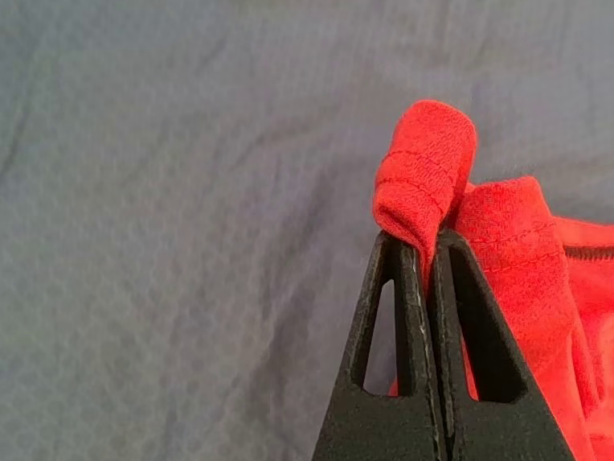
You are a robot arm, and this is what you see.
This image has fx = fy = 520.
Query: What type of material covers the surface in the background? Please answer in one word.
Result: Fabric
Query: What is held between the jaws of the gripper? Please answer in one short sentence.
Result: A fold of red fabric is held between the black jaws.
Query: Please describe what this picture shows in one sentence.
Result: A black gripper pinches a fold of bright red fabric above a grey, faintly patterned cloth surface.
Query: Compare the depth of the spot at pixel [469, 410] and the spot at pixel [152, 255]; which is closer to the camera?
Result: The spot at pixel [469, 410]
